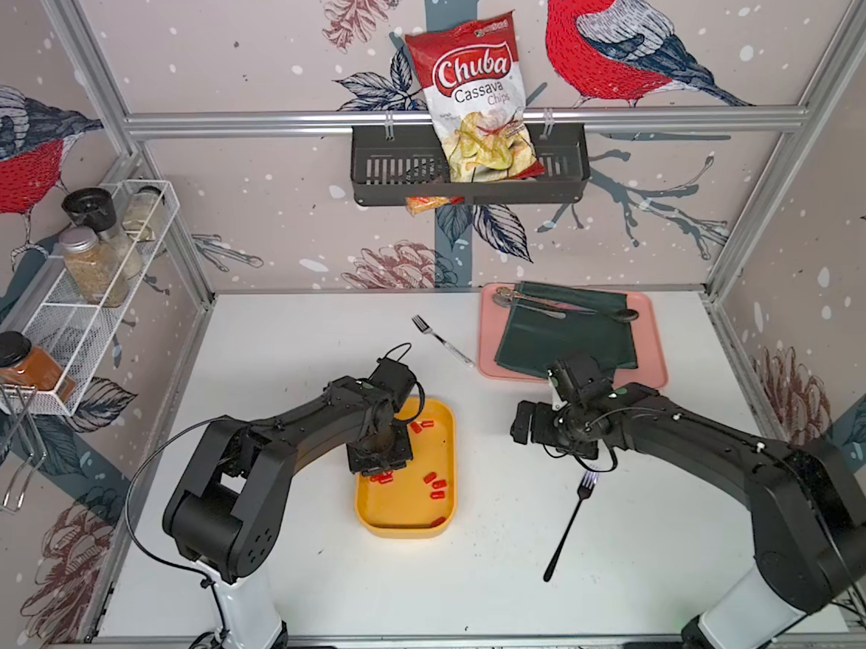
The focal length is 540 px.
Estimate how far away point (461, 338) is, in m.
1.134
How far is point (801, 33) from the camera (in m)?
0.866
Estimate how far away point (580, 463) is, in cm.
78.8
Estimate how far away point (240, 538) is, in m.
0.482
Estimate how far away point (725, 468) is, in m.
0.523
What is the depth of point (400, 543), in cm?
87.8
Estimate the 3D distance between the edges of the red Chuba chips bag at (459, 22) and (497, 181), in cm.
25.0
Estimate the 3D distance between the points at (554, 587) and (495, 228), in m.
0.717
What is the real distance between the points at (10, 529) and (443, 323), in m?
0.797
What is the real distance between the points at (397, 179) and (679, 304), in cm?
70.0
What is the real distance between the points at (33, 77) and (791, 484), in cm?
107.1
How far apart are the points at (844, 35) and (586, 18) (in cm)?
40.0
